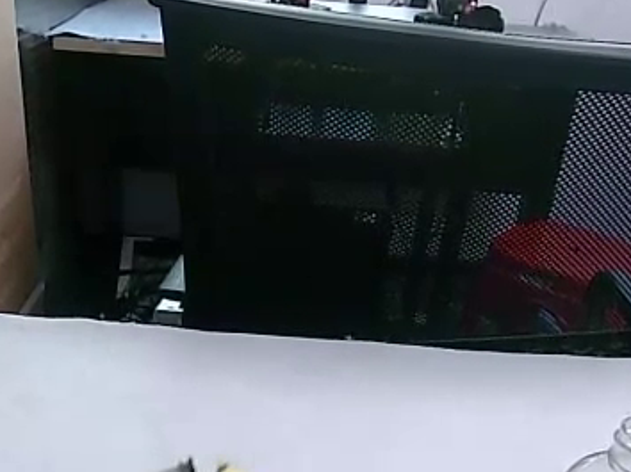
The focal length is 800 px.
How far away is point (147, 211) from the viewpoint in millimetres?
2064

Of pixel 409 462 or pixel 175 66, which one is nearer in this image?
pixel 409 462

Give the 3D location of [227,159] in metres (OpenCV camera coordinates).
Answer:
(-0.081, -0.070, 0.744)

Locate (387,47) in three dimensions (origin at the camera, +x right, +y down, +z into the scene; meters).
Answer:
(0.055, -0.145, 0.646)

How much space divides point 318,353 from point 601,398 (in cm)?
18.7

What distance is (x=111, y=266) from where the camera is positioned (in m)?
2.096

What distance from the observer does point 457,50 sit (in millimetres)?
648

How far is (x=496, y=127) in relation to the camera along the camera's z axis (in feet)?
2.332

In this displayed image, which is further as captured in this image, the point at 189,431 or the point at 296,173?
the point at 296,173

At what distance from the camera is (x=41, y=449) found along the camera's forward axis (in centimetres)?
43.5

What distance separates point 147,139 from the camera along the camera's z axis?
6.457 ft

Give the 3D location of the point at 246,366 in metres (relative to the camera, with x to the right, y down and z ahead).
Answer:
(-0.046, 0.087, 0.532)

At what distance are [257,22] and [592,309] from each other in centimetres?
42.4

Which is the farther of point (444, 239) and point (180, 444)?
point (444, 239)

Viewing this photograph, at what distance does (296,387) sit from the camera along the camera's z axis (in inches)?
20.27

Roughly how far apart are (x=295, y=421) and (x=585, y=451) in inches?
6.75

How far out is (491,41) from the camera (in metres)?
0.646

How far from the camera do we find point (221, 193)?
75.8 cm

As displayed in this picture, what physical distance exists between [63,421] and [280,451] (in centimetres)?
13.1

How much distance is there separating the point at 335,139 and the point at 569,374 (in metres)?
0.296

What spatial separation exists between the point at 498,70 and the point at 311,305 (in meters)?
0.293
